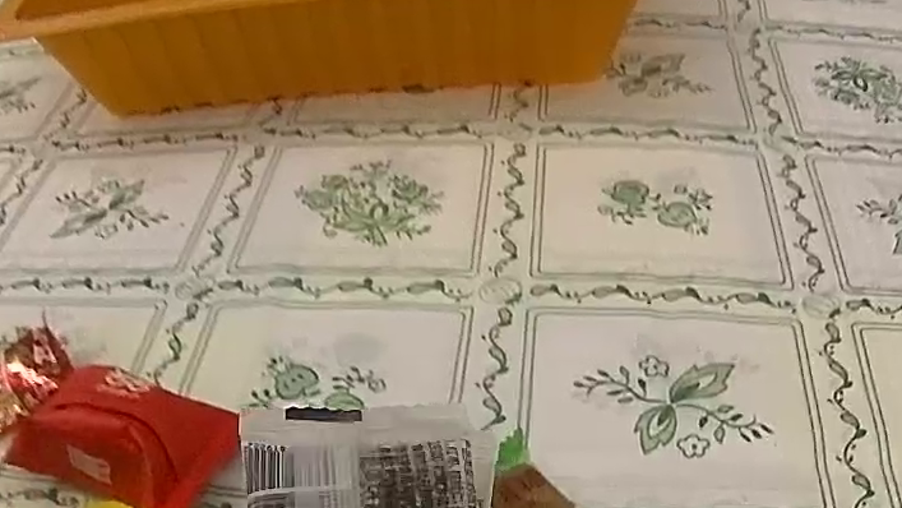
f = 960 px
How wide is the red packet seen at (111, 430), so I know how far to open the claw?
I'd say 3.3 cm.
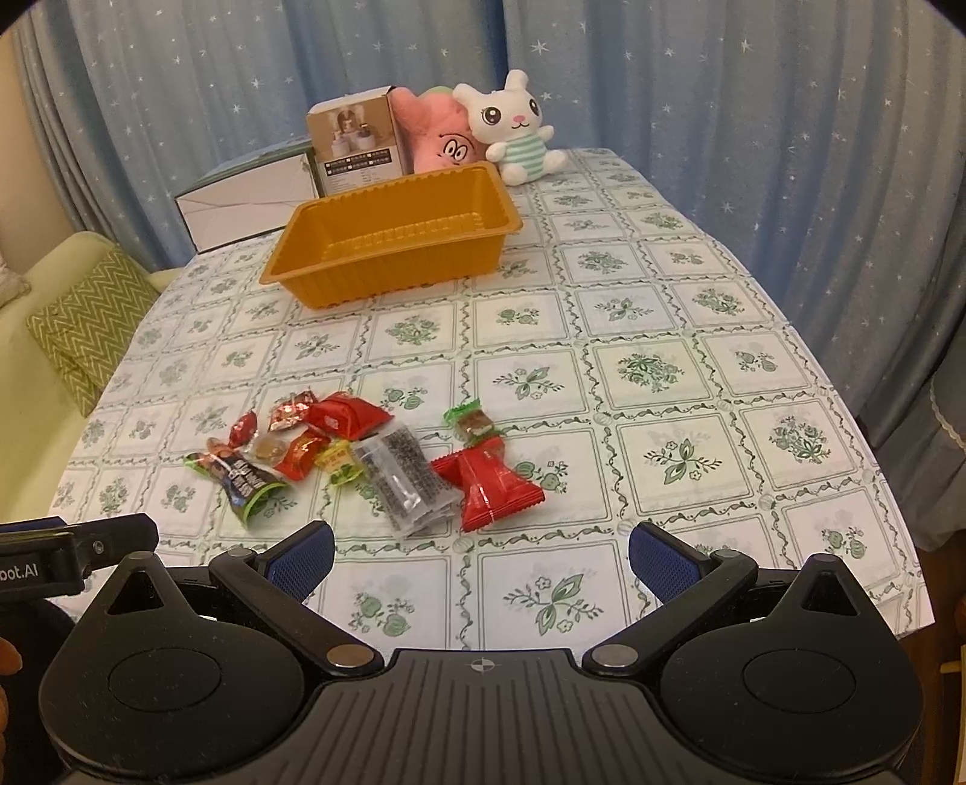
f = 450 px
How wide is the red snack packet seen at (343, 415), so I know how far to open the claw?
I'd say 3.3 cm.
